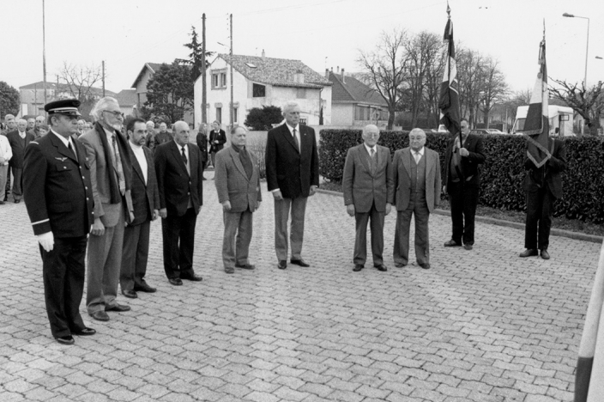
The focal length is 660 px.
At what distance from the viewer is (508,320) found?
22.0 feet

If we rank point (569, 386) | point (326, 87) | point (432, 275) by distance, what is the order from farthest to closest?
point (326, 87) > point (432, 275) > point (569, 386)

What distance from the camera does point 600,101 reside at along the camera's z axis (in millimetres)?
27670

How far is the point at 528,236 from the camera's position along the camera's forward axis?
10169mm

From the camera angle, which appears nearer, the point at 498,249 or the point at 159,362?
the point at 159,362

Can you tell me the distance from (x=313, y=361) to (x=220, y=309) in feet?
6.13

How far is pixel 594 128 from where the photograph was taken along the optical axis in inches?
913

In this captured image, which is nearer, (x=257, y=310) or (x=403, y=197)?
(x=257, y=310)

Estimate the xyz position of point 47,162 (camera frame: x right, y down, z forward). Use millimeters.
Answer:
(-2203, -331, 5750)

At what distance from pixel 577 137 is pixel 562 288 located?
5477mm

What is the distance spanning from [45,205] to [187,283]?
2.89 meters

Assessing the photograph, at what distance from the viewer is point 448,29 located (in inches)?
433

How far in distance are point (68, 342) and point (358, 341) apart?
8.44ft

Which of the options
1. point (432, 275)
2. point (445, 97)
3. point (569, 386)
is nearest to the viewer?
point (569, 386)

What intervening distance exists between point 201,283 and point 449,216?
796cm

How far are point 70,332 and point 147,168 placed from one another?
2.26m

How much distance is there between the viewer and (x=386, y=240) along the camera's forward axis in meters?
11.5

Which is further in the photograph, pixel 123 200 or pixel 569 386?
pixel 123 200

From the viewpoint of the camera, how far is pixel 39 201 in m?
5.64

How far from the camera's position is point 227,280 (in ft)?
27.7

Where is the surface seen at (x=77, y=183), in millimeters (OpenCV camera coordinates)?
(-2015, -158, 5957)

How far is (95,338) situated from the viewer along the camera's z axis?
602cm

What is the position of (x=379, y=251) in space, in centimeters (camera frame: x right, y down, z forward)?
(108, 70, 916)
